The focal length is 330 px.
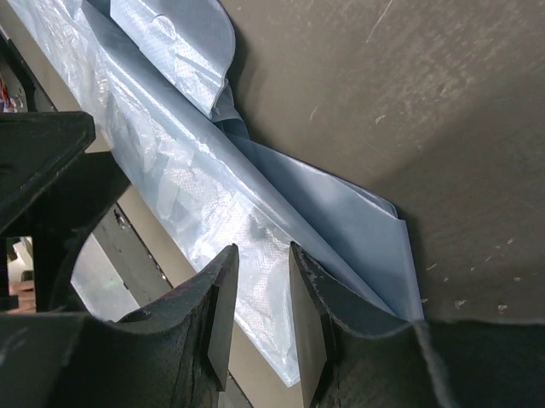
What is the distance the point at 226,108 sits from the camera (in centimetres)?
13.6

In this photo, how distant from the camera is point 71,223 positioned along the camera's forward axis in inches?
8.33

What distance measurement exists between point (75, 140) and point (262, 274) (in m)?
0.104

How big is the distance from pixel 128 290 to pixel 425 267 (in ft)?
1.206

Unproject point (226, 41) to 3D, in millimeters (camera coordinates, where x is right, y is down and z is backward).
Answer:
(-17, -60, -121)

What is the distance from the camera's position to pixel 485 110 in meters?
0.079

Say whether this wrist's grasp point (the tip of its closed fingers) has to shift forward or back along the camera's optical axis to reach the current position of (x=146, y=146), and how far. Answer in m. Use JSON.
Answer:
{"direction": "forward", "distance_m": 0.021}

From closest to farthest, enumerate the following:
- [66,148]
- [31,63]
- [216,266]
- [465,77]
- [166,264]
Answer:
[465,77] < [216,266] < [66,148] < [166,264] < [31,63]

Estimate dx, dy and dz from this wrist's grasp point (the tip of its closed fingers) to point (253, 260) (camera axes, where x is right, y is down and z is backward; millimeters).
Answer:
(-6, 7, -21)

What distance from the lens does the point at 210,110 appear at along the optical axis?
0.135 m

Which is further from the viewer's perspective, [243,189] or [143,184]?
[143,184]

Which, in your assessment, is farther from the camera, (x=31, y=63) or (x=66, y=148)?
(x=31, y=63)

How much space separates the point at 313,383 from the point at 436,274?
0.181 feet

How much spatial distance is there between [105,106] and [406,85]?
0.522 feet

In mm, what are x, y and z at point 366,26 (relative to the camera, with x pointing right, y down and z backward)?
(25, -49, -89)

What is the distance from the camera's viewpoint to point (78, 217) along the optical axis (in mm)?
212

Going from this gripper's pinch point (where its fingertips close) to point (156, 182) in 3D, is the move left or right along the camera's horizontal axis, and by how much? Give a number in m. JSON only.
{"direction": "left", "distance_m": 0.060}

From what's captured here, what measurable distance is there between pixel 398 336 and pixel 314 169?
89 mm

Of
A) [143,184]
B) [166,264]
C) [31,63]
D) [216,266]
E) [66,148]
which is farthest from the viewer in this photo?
[31,63]

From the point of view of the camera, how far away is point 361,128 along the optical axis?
104mm

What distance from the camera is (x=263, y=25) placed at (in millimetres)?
112

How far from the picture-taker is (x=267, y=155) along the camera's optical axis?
135 mm

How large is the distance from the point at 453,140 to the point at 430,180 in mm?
13

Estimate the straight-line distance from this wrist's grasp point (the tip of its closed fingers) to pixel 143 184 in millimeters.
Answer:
87

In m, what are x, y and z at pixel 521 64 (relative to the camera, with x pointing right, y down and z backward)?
(0.054, -0.031, -0.071)

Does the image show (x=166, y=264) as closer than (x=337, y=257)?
No

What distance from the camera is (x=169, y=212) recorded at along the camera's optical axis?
0.190m
